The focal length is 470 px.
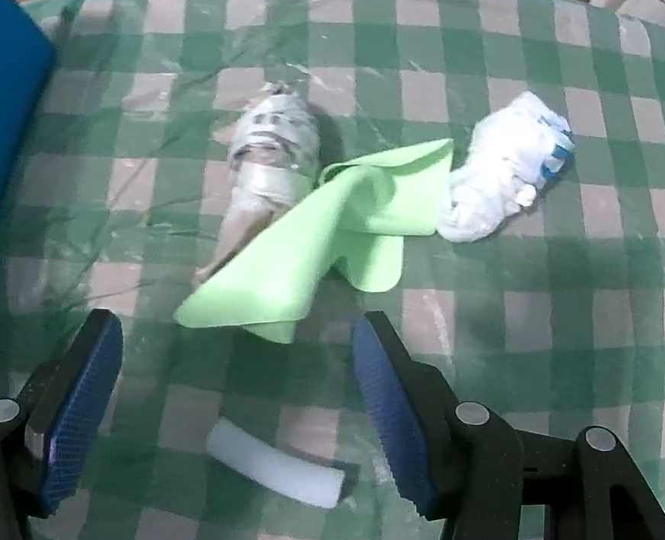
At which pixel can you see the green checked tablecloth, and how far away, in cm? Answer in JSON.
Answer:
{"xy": [598, 318], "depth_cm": 24.7}

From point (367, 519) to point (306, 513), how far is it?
30mm

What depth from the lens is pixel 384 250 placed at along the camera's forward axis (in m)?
0.257

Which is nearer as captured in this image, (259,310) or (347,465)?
(259,310)

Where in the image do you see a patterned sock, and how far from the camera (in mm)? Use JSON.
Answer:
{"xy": [275, 152], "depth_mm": 213}

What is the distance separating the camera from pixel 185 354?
23.5 centimetres

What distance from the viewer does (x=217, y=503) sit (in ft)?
0.679

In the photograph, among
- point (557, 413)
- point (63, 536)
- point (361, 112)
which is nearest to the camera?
point (63, 536)

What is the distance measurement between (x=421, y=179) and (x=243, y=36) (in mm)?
149

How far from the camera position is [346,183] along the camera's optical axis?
0.218m

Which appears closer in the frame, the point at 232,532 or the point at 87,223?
the point at 232,532

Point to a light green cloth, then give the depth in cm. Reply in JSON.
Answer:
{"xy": [318, 243], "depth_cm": 20.4}

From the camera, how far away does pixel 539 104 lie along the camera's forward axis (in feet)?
0.769

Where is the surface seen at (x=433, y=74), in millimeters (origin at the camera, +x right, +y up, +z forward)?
(69, 121, 278)

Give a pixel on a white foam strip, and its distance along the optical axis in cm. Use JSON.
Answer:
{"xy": [275, 467], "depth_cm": 20.7}

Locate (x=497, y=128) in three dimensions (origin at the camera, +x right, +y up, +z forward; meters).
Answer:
(0.088, 0.070, 0.228)

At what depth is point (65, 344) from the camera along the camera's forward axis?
22.5cm

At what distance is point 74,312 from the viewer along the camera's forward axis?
0.231 meters

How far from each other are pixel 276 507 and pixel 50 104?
0.276m

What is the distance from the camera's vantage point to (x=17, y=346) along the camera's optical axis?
0.712 ft

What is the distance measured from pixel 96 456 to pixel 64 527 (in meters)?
0.046
